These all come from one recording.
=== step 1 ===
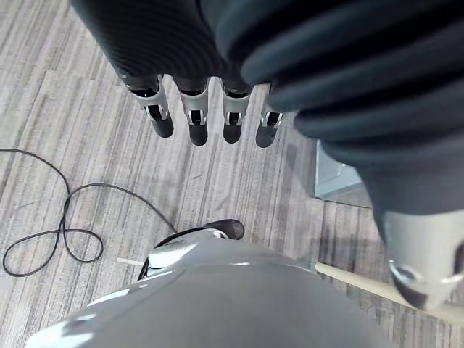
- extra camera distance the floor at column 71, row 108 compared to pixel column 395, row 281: 52.8 centimeters
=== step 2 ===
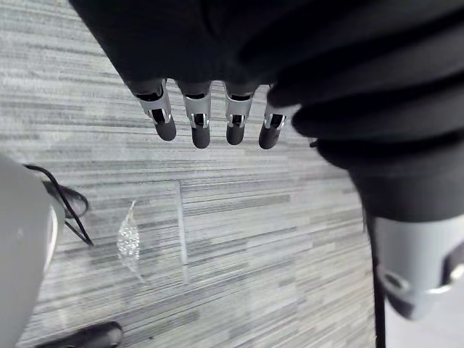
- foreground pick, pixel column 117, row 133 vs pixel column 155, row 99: pixel column 155, row 99
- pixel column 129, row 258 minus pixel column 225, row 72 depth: 46.4 centimeters
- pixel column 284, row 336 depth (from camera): 79.4 centimeters
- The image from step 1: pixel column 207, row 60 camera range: 8.0 centimeters
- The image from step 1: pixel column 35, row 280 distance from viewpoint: 51.4 centimeters
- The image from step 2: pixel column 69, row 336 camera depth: 48.2 centimeters
